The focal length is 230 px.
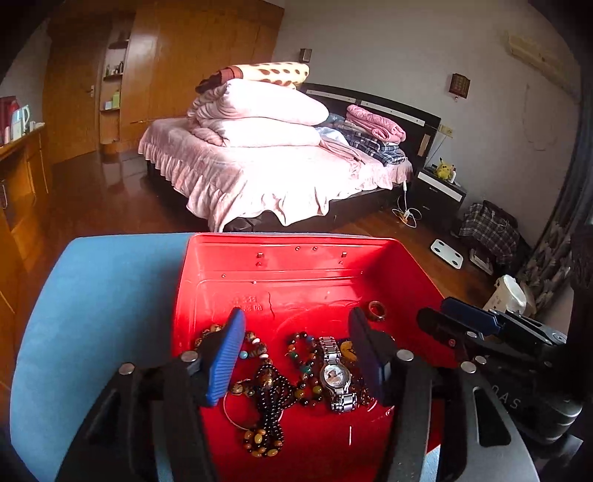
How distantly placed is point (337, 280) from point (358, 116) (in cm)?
163.4

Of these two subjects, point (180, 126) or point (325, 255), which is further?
point (180, 126)

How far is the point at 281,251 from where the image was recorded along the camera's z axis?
0.249 metres

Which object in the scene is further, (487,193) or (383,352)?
(487,193)

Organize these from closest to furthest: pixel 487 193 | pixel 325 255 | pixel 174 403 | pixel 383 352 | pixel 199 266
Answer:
pixel 174 403 → pixel 383 352 → pixel 199 266 → pixel 325 255 → pixel 487 193

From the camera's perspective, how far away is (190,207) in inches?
36.27

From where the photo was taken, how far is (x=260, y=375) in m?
0.165

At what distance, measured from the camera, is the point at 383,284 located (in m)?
0.291

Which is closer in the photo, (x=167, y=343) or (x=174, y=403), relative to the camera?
(x=174, y=403)

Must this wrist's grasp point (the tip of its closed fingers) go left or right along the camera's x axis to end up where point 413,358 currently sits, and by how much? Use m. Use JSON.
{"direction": "right", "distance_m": 0.043}

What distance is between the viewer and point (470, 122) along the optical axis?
4.814ft

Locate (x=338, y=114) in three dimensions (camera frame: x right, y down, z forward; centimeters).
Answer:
(51.1, -169.1, 237.8)

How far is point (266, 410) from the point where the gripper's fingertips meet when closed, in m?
0.088

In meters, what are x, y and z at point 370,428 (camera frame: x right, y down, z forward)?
(0.065, 0.155, 0.149)

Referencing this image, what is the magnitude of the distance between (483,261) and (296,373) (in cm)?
211.6

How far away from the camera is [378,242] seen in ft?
0.902

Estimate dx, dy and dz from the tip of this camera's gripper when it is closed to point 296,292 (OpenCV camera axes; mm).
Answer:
(0, 12, 136)

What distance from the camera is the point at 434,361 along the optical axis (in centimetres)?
19.9

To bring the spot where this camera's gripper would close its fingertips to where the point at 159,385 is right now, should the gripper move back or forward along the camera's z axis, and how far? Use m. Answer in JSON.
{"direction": "back", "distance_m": 0.071}

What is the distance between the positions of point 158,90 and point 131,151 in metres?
0.888

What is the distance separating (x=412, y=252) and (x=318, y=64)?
273.1 centimetres

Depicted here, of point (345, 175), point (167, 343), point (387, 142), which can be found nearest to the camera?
point (167, 343)

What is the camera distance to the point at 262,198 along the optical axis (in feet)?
2.818

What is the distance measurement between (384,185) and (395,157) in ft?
0.767

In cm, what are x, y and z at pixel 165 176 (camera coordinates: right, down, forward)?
(-80.3, -46.8, 117.4)

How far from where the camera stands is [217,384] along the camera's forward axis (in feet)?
0.217

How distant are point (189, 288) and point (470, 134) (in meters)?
2.536
